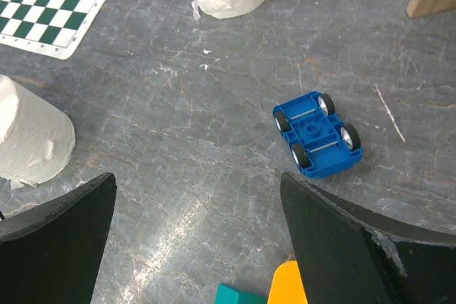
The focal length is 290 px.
- If the camera image were flipped horizontally, on which side of the blue toy car would the bare white roll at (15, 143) appear, left or right?
- right
- Is it false or true that the bare white roll lies on the side of the blue toy car opposite the right?
- true
